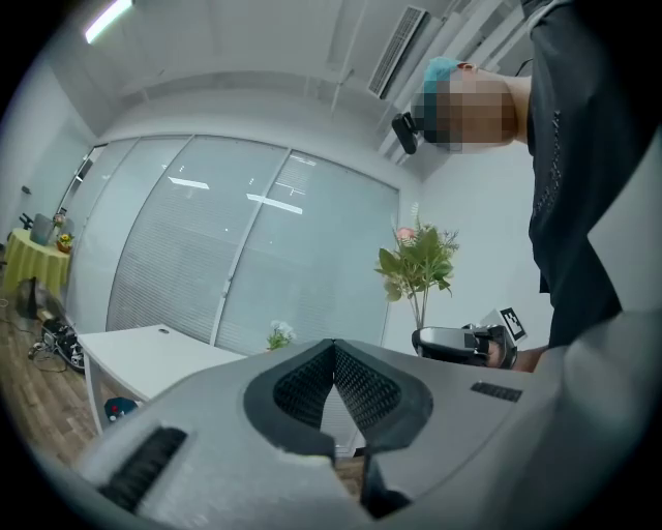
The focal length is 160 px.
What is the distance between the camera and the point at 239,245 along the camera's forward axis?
3.068ft

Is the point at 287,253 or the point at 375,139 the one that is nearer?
the point at 287,253

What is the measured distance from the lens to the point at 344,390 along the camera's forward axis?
0.08m

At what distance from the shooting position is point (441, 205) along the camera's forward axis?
1.21 meters

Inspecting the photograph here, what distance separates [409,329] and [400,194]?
4.025ft

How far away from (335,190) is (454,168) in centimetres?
120.4

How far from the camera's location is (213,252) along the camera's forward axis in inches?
34.77

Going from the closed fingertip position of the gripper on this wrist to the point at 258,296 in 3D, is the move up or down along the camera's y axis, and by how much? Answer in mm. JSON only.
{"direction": "down", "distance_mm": 149}

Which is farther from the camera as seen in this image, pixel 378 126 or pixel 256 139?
pixel 378 126

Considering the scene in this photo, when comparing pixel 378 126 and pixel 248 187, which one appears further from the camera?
pixel 378 126

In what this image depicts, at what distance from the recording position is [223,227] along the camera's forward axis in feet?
3.07

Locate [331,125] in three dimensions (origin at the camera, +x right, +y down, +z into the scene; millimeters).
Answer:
(-6, -1554, 1415)

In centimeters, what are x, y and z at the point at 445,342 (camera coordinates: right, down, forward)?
(14.7, 10.1, 16.4)

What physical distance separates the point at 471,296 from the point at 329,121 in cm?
215.0

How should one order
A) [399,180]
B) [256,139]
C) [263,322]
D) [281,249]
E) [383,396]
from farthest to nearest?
[399,180]
[256,139]
[281,249]
[263,322]
[383,396]

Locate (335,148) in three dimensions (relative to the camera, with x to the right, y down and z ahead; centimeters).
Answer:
(3.6, -113.5, 132.8)

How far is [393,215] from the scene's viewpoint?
130.5 centimetres

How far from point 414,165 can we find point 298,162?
4.569 feet

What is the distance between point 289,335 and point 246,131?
71.39 inches

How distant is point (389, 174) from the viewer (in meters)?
1.42

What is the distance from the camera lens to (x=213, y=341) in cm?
76.1

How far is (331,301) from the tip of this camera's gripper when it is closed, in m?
0.91

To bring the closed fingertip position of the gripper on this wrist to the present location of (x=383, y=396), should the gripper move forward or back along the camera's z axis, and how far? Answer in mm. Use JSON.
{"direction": "back", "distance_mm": 51}

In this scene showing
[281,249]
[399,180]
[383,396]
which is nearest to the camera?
[383,396]

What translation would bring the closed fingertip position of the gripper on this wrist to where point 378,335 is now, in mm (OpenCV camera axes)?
(316, 454, 909)

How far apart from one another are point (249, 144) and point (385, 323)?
6.280 feet

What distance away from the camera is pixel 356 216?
120.1cm
